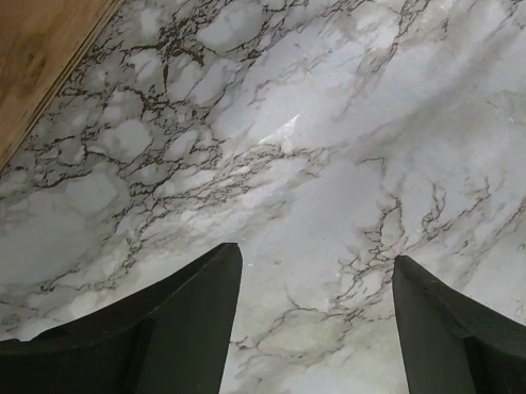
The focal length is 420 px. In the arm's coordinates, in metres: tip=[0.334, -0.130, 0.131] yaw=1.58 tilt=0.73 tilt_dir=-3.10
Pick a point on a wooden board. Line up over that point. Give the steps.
Wooden board: pixel (49, 3)
Going straight down, the gripper lands at: (320, 217)
Error right in the picture ~ -0.150 m
Error up in the picture ~ 0.122 m
Picture right, in the arm's axes = (cos(yaw), sin(yaw)) = (cos(1.58), sin(1.58)) = (-0.009, 1.000)
Picture up, in the arm's axes = (-sin(yaw), cos(yaw)) = (-1.000, -0.009)
Move = error right * picture right + error up * picture up = -0.150 * (-0.009, 1.000) + 0.122 * (-1.000, -0.009) = (-0.121, -0.151) m
Goal = tip + move = (0.334, -0.130) + (-0.121, -0.151) = (0.213, -0.281) m
Distance to move = sqrt((-0.121)**2 + (-0.151)**2) = 0.193 m
Lined up before moving (within 0.02 m)? 0.193 >= 0.02, so no
